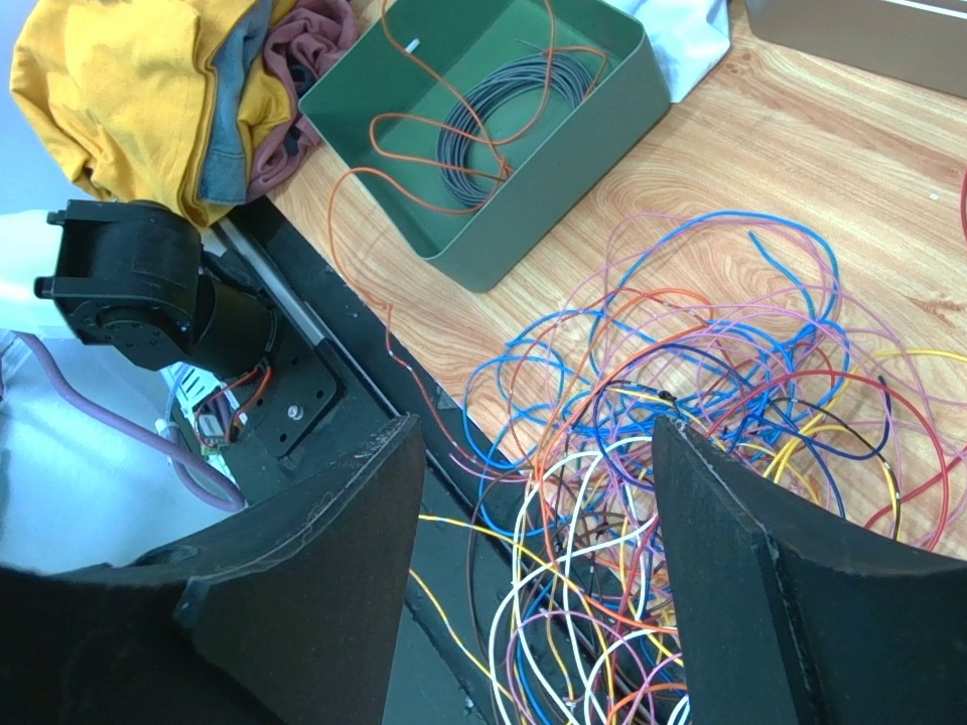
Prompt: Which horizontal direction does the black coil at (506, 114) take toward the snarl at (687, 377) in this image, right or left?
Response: right

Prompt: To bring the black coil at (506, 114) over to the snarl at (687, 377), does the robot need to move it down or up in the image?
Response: down

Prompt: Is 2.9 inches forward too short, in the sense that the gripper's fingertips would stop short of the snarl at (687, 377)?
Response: Yep

